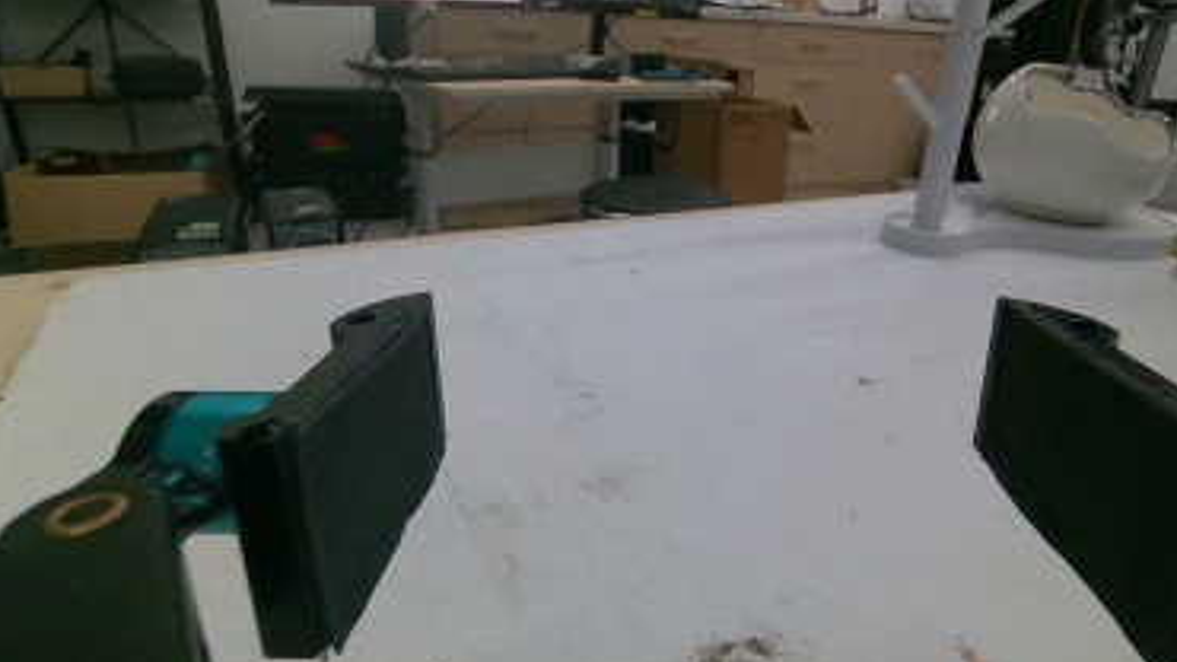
Q1. Grasp planning: width of the white bowl in m?
A1. roughly 0.128 m

Q2. I'd like the distance from the camera to the white bowl. Give it in m.
A2. I'd say 0.476 m.

